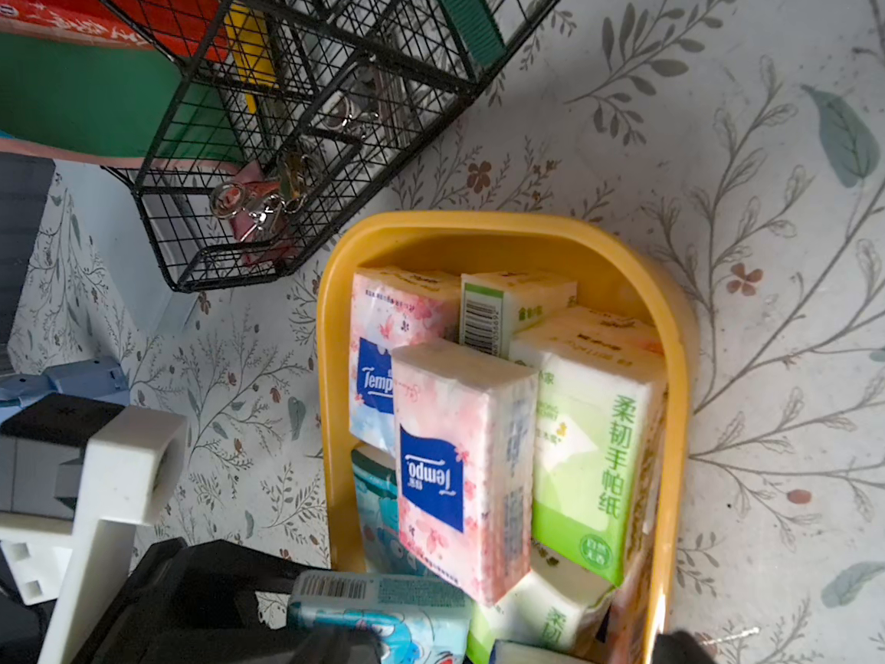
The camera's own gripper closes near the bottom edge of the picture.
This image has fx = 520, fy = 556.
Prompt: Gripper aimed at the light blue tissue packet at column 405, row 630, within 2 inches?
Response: No

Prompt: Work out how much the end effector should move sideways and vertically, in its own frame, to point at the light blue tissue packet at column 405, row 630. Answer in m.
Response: You'd move 0.041 meters left and 0.094 meters down.

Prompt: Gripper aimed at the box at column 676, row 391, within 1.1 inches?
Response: No

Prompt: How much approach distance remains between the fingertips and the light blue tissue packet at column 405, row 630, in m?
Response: Around 0.078 meters forward.

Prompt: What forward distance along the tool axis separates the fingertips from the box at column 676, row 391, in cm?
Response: Roughly 7.1 centimeters ahead of the tips.

